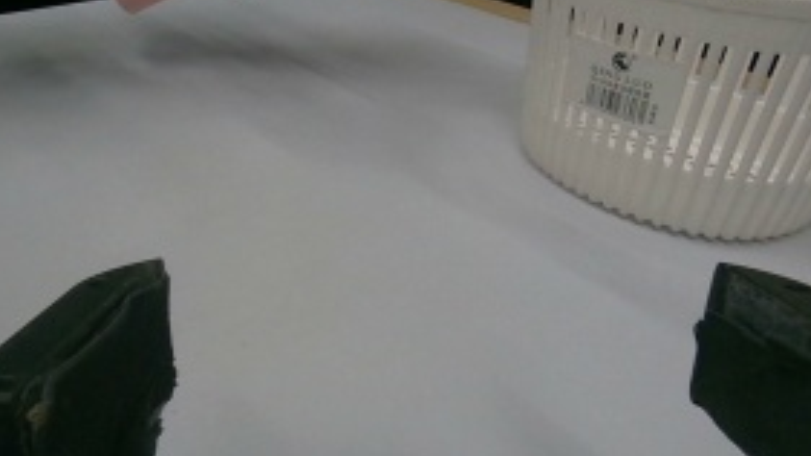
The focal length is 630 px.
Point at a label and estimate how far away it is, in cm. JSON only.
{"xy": [630, 85], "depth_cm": 24.6}
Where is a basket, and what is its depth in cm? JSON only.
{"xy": [728, 50], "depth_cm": 21.8}
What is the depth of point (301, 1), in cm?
55.1
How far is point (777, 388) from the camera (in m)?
0.078
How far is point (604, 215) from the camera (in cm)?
28.2
